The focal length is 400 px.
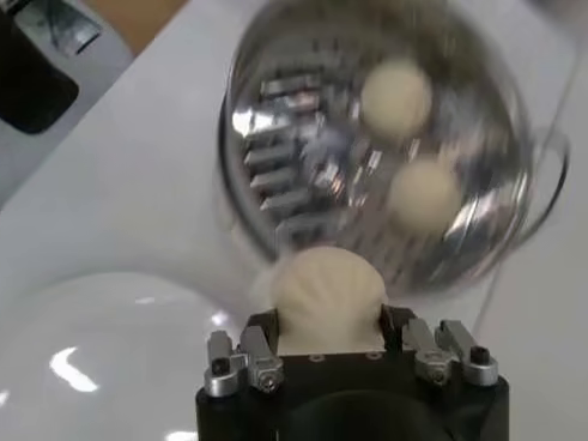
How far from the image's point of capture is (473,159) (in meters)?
0.420

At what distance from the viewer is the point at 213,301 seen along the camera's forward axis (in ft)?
1.597

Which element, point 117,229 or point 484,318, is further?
point 484,318

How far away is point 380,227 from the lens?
0.397m

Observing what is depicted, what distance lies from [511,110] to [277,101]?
0.764 feet

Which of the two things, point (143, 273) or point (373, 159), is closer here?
point (373, 159)

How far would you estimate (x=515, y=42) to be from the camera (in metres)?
0.703

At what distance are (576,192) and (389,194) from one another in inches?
18.54

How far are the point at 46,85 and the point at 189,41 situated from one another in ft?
1.764

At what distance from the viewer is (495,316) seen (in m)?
0.605

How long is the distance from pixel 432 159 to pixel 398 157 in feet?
0.123

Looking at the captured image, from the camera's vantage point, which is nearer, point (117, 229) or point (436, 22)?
point (436, 22)

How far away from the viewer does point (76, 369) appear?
0.425 m

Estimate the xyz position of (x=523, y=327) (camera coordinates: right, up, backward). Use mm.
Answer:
(373, -174, -618)

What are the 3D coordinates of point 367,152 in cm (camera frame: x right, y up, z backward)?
(7.6, 7.0, -40.9)

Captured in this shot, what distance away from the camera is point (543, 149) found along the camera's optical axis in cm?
67.6

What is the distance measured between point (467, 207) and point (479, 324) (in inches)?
11.37

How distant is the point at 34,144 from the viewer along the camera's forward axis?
893 millimetres

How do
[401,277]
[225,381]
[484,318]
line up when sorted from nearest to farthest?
[225,381] < [401,277] < [484,318]

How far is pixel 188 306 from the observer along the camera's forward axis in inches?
18.01

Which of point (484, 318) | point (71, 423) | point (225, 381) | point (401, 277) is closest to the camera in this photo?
point (225, 381)

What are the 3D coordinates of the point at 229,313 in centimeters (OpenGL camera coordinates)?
(-8.0, -11.5, -49.0)

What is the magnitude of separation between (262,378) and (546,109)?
2.533 ft
